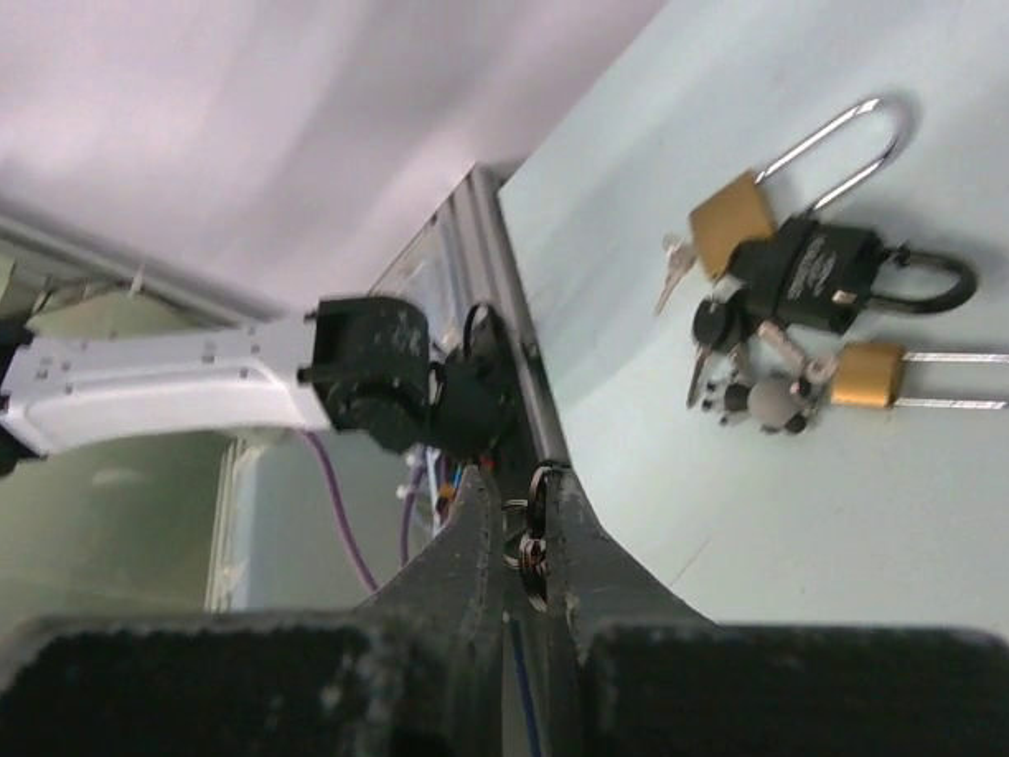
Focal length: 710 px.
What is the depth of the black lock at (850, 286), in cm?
33.2
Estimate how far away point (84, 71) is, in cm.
58.4
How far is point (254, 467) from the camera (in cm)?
90.8
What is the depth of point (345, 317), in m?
0.444
